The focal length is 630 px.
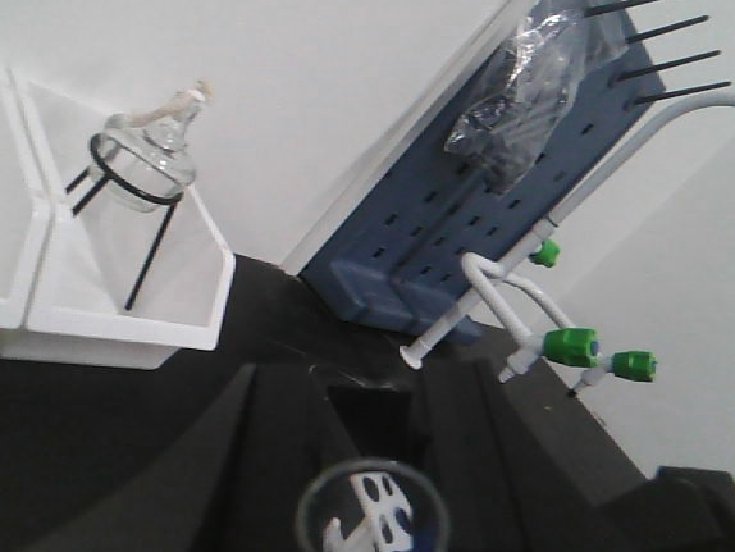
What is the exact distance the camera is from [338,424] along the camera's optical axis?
684 millimetres

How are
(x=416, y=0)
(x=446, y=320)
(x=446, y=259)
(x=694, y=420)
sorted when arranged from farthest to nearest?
(x=694, y=420) > (x=446, y=259) > (x=446, y=320) > (x=416, y=0)

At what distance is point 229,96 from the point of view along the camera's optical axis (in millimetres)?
637

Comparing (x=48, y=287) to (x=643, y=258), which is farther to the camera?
(x=643, y=258)

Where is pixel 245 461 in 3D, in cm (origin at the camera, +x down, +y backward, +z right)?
(2.5, -8.8, -1.7)

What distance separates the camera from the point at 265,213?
2.588 ft

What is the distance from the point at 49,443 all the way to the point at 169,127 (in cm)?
23.8

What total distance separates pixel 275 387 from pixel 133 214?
513 millimetres

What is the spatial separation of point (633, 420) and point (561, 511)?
141.3cm

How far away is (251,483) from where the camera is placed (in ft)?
0.276

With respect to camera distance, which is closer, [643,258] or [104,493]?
[104,493]

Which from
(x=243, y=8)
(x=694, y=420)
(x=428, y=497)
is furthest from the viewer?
(x=694, y=420)

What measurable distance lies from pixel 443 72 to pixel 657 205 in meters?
0.818

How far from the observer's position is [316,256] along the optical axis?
0.874 m

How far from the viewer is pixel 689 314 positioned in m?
1.319

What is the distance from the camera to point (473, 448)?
90 mm

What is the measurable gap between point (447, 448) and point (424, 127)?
741 millimetres

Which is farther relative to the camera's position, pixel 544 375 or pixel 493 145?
pixel 544 375

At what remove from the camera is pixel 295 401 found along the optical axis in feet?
0.335

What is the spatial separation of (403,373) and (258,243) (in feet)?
0.898

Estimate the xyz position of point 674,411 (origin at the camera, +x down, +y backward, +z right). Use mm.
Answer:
(275, -1310, 621)

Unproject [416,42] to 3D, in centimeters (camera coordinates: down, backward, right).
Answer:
(-26.7, -71.3, 5.6)

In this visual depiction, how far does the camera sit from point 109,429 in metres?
0.463
